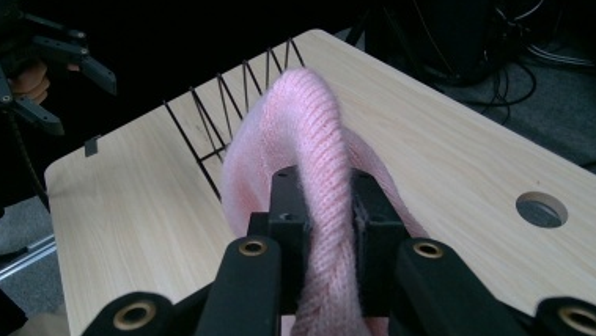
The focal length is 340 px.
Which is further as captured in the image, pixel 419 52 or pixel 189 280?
pixel 419 52

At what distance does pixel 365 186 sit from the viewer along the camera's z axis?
3.76 inches

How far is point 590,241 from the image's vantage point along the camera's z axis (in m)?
0.369

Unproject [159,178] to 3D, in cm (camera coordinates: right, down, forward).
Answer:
(-21.5, 1.6, 52.2)

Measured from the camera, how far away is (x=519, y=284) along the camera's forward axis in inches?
13.80

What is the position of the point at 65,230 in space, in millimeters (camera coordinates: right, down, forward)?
(-340, 91, 484)

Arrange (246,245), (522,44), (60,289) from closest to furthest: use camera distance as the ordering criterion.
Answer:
1. (246,245)
2. (60,289)
3. (522,44)

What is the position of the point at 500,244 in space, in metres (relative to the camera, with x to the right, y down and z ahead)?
(0.221, 0.083, 0.380)

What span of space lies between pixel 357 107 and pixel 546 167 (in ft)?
0.867

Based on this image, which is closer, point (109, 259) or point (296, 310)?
point (296, 310)

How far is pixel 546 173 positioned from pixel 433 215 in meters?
0.154

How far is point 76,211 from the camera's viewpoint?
50.5cm

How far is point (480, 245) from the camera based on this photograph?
1.254 ft

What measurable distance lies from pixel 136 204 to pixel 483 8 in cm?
132.1

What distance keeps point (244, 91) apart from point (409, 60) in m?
1.131

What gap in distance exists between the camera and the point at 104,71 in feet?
1.136

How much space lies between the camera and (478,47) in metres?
1.342

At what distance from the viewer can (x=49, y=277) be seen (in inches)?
47.30

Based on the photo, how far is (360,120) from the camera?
53.7 cm

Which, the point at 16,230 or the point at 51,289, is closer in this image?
the point at 51,289

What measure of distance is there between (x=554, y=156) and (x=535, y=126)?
108.9cm

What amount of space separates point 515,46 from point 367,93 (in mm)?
1261

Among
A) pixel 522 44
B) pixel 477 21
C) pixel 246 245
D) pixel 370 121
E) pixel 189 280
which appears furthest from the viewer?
pixel 522 44
